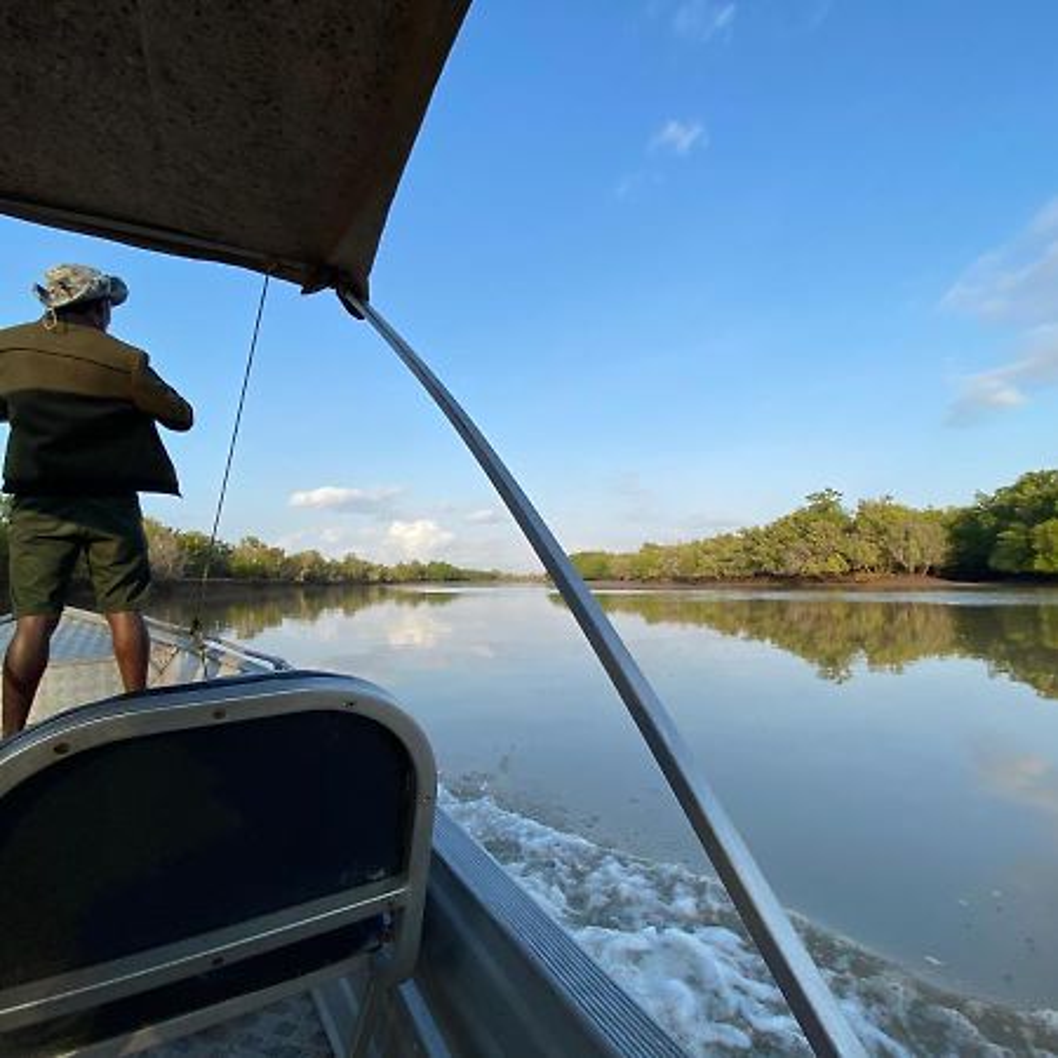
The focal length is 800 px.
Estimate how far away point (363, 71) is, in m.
2.241
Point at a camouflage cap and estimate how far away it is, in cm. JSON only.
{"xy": [78, 288], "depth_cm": 263.0}
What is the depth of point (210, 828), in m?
2.143
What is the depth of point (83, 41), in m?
2.232
